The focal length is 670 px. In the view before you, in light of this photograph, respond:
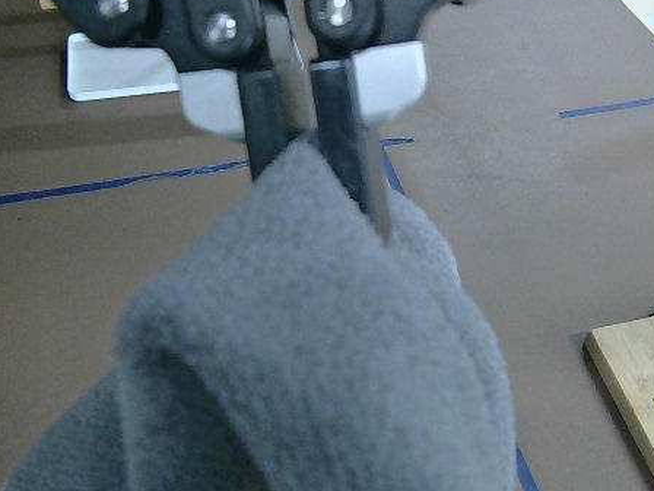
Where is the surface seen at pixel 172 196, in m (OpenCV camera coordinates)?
(-0.137, -0.044, 0.613)

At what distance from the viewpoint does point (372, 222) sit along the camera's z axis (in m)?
0.133

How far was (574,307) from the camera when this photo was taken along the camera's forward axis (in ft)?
1.807

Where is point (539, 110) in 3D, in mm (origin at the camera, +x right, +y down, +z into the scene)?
(229, -146, 710)

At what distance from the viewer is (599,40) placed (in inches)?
31.38

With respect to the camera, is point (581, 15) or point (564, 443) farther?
point (581, 15)

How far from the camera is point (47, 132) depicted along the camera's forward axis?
661 millimetres

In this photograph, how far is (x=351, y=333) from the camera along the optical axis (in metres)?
0.122

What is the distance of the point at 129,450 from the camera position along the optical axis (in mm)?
134

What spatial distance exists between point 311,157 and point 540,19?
788 mm

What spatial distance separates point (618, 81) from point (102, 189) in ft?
1.860

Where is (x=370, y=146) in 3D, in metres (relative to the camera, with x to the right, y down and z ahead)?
(0.008, -0.019, 0.129)

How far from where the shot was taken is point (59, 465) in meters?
0.154

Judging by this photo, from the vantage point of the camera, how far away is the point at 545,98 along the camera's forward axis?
723mm

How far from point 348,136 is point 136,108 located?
0.605 metres

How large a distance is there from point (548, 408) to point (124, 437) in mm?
421

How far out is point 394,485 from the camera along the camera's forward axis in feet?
0.381

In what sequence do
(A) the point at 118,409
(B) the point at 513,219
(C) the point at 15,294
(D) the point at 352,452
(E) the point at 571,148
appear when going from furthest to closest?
(E) the point at 571,148, (B) the point at 513,219, (C) the point at 15,294, (A) the point at 118,409, (D) the point at 352,452

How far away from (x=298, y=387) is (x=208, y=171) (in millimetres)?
535

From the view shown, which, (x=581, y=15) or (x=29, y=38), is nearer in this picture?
(x=29, y=38)

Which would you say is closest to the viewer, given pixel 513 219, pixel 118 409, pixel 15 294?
pixel 118 409

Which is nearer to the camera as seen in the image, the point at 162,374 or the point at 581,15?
the point at 162,374

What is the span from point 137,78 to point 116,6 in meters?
0.628
